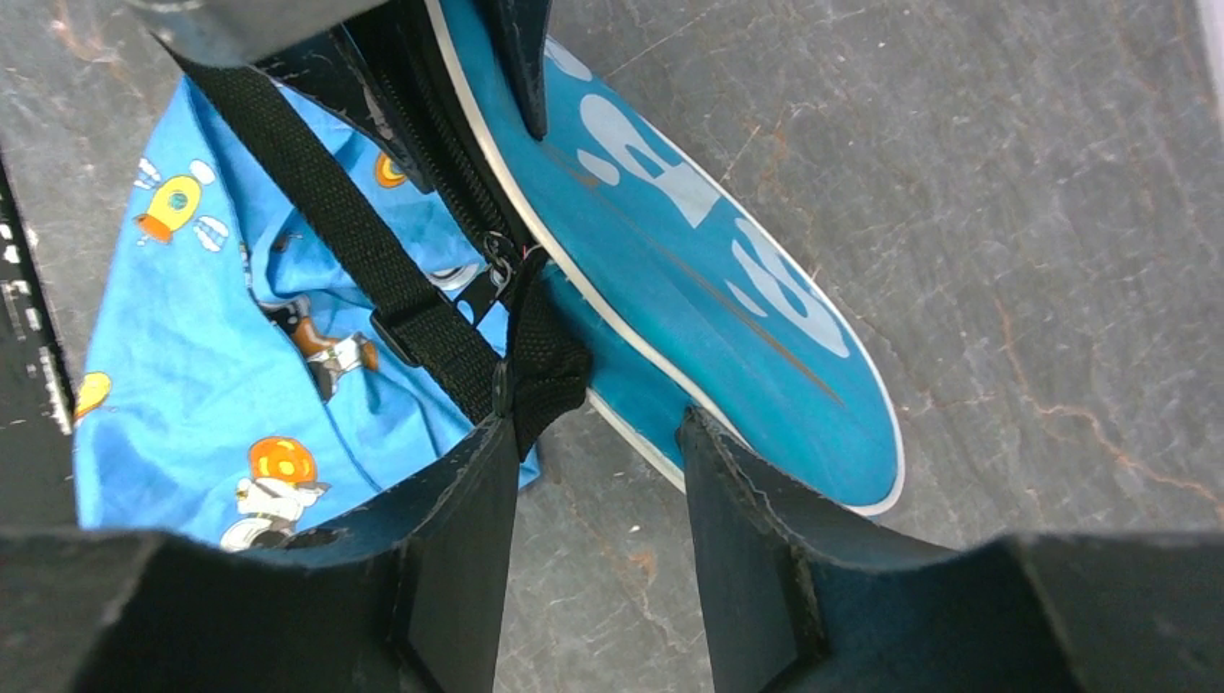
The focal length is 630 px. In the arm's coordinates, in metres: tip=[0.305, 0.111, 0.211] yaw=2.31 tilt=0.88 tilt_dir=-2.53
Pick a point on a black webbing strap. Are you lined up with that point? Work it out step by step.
Black webbing strap: at (422, 325)
Where the gripper would land if lowered vertically: (600, 417)
Gap right in the picture ≈ -0.046 m
Gap up in the picture ≈ 0.023 m
Picture right, in the arm's axes = (cos(yaw), sin(yaw)) = (cos(2.31), sin(2.31)) = (-0.674, 0.739)
Picture up, in the arm's axes = (-sin(yaw), cos(yaw)) = (-0.739, -0.674)
Move = gap right × picture right + gap up × picture up = -0.046 × (-0.674, 0.739) + 0.023 × (-0.739, -0.674) = (0.014, -0.049) m
Goal = tip + move = (0.305, 0.111) + (0.014, -0.049) = (0.319, 0.062) m
Distance to move = √(0.014² + (-0.049)²) = 0.051 m
Lined up (within 0.02 m)? 0.051 ≥ 0.02, so no
